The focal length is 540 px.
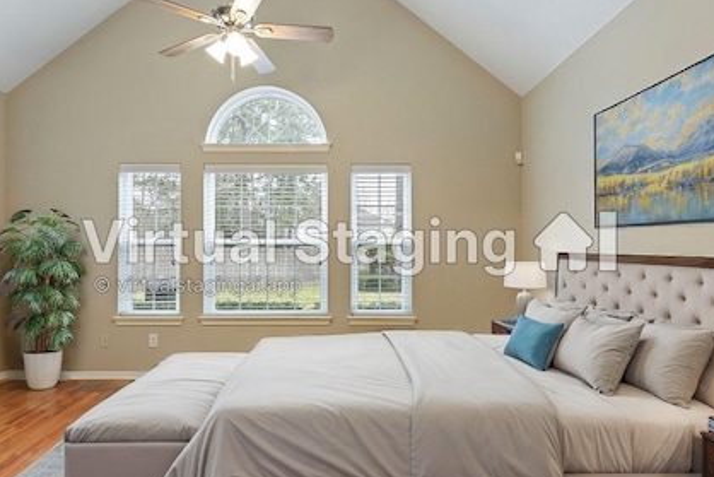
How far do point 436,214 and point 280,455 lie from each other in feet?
11.2

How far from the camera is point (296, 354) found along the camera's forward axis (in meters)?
3.20

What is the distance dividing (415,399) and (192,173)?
12.1 feet

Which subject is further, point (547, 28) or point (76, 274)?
point (76, 274)

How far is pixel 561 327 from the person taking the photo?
122 inches

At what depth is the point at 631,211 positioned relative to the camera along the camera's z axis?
11.0ft

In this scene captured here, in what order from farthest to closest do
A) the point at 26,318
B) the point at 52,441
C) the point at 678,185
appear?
the point at 26,318 → the point at 52,441 → the point at 678,185

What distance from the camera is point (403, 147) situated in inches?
206

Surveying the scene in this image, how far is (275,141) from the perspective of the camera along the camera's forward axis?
5260 mm

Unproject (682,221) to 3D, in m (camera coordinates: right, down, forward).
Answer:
(1.74, -0.09, 2.88)

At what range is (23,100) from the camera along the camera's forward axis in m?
5.17

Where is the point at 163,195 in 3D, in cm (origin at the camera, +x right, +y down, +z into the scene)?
(-189, -41, 522)

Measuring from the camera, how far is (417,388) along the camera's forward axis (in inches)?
95.2

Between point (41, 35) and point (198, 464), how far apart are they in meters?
4.35

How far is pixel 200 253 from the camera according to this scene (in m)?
5.18

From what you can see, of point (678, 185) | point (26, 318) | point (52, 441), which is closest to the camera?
point (678, 185)

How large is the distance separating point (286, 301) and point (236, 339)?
598mm

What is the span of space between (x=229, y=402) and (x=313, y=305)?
3011 millimetres

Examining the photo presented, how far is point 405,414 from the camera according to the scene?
7.29 ft

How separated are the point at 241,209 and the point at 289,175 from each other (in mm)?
577

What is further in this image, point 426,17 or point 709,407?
point 426,17

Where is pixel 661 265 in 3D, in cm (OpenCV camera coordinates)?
(169, 15, 298)

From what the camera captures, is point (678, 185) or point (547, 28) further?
point (547, 28)
